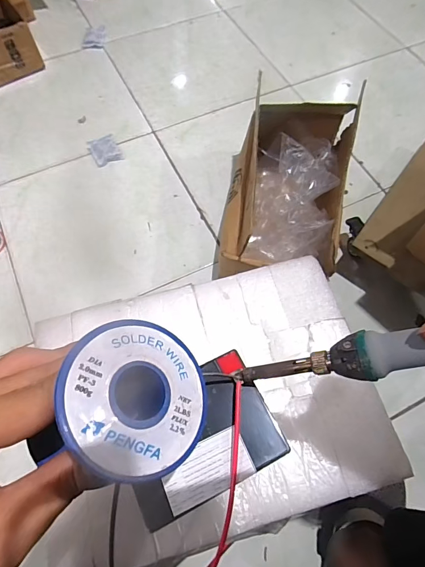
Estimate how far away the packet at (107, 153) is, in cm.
85.6
